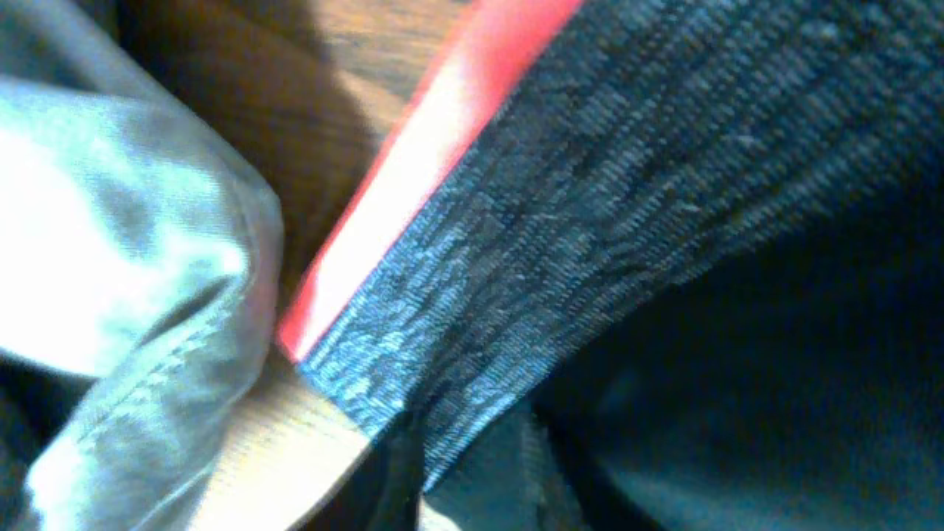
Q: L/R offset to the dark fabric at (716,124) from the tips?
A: Right: 3 cm.
